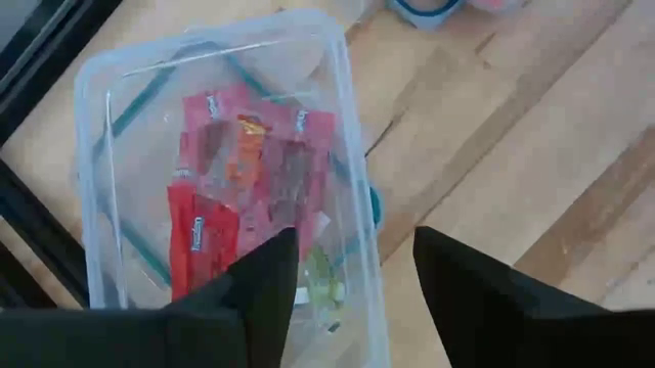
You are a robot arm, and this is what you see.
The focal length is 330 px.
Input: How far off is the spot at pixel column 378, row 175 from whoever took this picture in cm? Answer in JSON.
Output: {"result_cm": 27.4}
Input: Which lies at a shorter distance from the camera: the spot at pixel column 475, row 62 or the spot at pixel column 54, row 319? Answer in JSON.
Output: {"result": "spot at pixel column 54, row 319"}
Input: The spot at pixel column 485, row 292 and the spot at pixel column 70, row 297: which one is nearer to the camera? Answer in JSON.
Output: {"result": "spot at pixel column 485, row 292"}
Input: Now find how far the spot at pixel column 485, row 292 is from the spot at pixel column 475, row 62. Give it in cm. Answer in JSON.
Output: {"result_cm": 26.0}
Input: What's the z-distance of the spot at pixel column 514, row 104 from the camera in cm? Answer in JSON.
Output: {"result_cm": 27.0}
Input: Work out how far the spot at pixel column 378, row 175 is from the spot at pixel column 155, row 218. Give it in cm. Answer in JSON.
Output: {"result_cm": 19.7}
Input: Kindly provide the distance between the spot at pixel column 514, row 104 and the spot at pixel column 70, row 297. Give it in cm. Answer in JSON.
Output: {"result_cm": 42.3}
